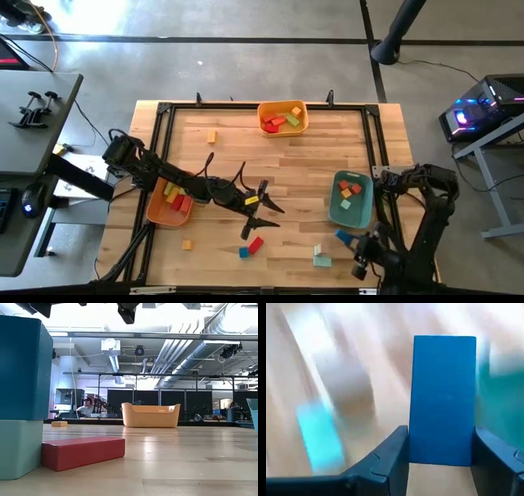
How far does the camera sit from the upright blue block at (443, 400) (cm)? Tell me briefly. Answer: The upright blue block at (443, 400) lies at roughly 9.3cm from the camera.
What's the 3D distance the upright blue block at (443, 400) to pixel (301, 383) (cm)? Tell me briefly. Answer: The Euclidean distance from the upright blue block at (443, 400) to pixel (301, 383) measures 19.4cm.
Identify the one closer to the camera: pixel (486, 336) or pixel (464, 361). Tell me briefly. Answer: Comparing pixel (486, 336) with pixel (464, 361), the nearer to the camera is pixel (464, 361).
